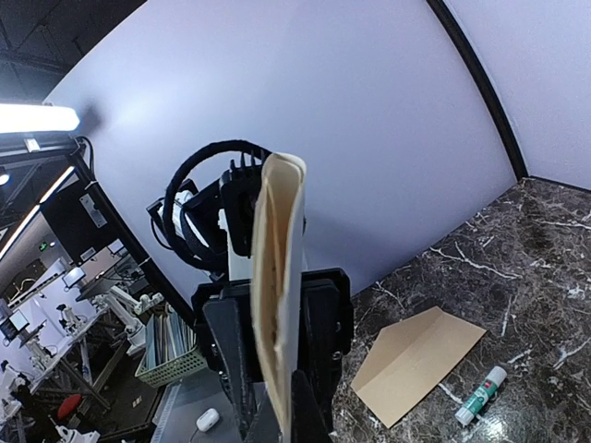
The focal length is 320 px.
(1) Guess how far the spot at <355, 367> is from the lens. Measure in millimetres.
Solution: It's 543 mm away.
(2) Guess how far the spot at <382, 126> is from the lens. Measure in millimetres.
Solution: It's 714 mm away.
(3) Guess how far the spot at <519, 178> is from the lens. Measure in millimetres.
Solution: It's 731 mm away.
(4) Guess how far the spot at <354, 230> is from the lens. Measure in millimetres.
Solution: It's 775 mm away.
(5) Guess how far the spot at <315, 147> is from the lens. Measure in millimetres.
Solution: It's 725 mm away.
